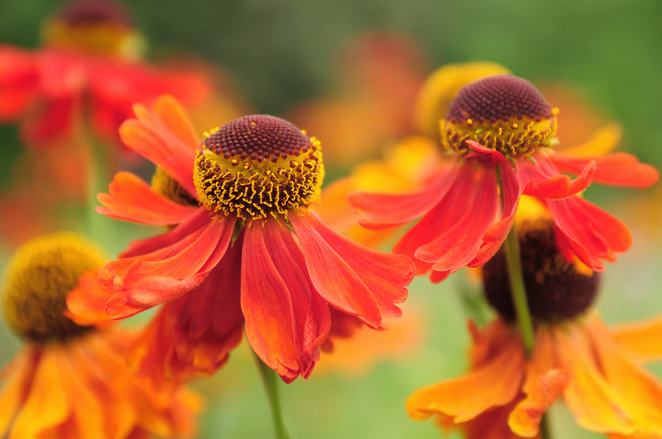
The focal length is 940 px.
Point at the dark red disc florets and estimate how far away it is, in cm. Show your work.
Pixel: (258, 139)
Opposite edges: (204, 139), (309, 139)
Apparent size = 309 - 204 = 105 px
True size: about 1.6 cm
Depth = focal length * true size / apparent size = 940 * 1.6 / 105 = 14.3 cm
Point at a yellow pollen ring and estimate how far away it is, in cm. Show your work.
Pixel: (258, 183)
Opposite edges: (196, 187), (323, 178)
Apparent size = sqrt((323 - 196)^2 + (187 - 178)^2) = 127 px
True size: about 1.9 cm
Depth = focal length * true size / apparent size = 940 * 1.9 / 127 = 14.1 cm
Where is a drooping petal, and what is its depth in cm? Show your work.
Pixel: (299, 295)
Opposite edges: (276, 223), (317, 359)
Apparent size = sqrt((317 - 276)^2 + (359 - 223)^2) = 142 px
True size: about 2.1 cm
Depth = focal length * true size / apparent size = 940 * 2.1 / 142 = 13.9 cm
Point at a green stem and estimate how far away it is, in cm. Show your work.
Pixel: (519, 290)
Opposite edges: (512, 225), (530, 355)
Apparent size = sqrt((530 - 512)^2 + (355 - 225)^2) = 131 px
True size: about 2.0 cm
Depth = focal length * true size / apparent size = 940 * 2.0 / 131 = 14.4 cm
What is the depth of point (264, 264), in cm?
13.9
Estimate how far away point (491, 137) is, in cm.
14.8
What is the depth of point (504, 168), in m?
0.146
